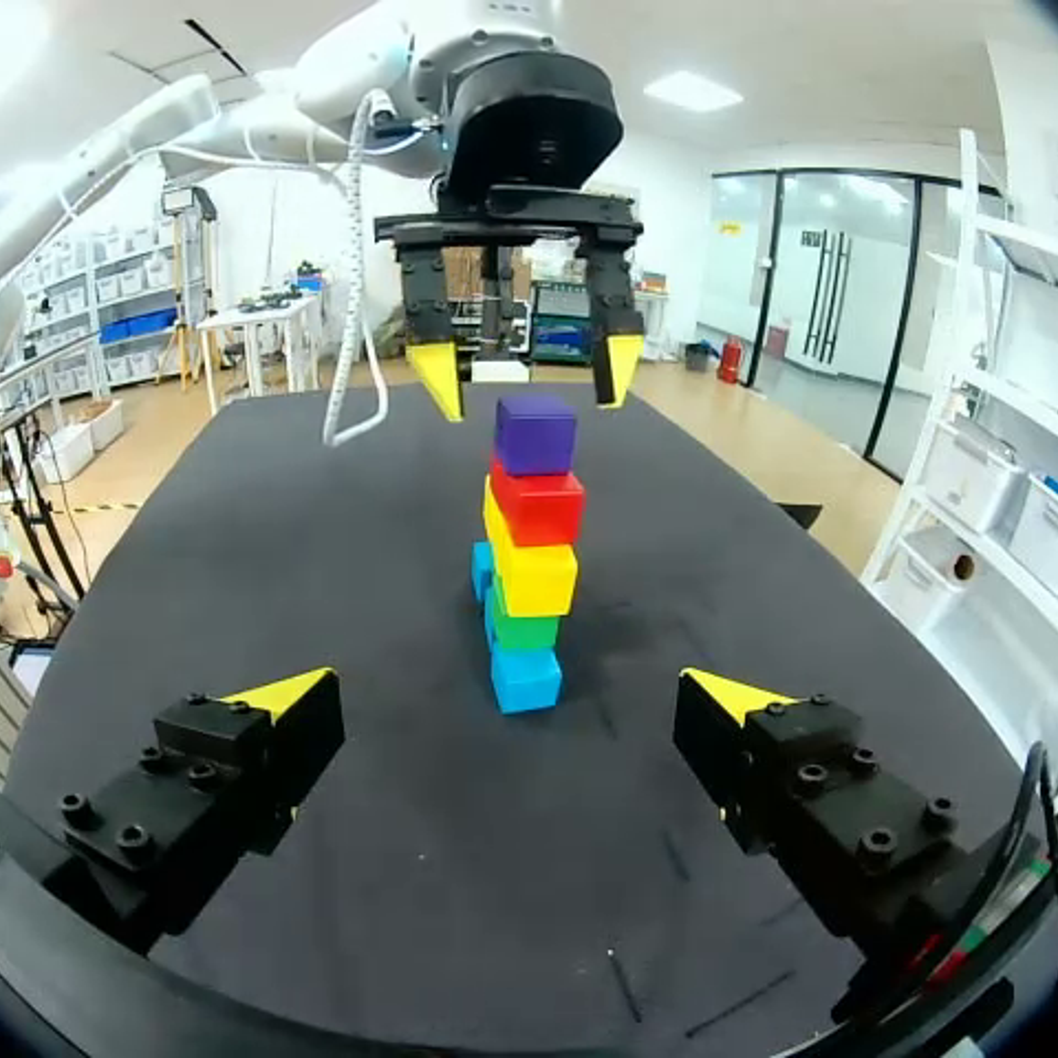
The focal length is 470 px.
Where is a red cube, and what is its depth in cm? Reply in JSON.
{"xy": [543, 508], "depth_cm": 20.9}
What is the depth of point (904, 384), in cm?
247.7
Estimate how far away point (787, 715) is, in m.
0.066
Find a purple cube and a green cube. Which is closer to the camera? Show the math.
Purple cube: at (534, 419), depth ≈ 20.0 cm
Green cube: at (519, 633), depth ≈ 22.8 cm
Compare the depths: 20.0 < 22.8
Closer to the camera: purple cube
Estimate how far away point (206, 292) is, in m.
3.183
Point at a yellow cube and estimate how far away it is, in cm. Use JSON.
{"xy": [538, 574], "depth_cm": 20.9}
